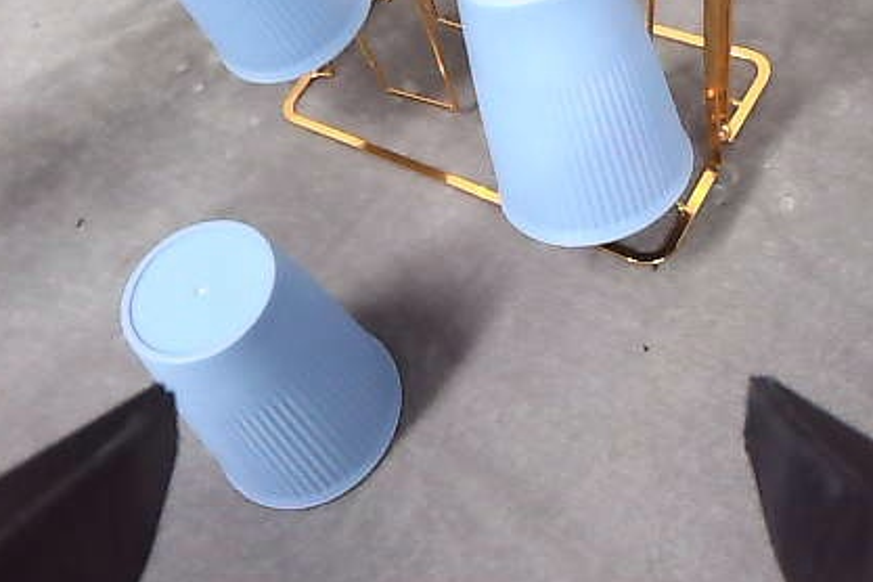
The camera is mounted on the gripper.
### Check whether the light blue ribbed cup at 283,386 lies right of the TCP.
No.

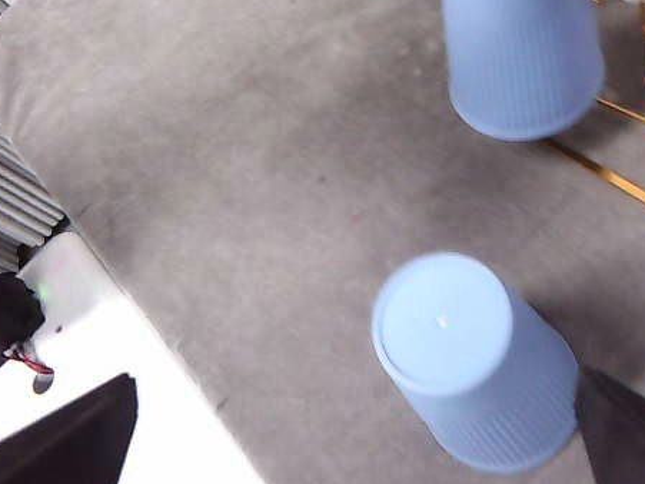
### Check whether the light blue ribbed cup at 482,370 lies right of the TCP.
Yes.

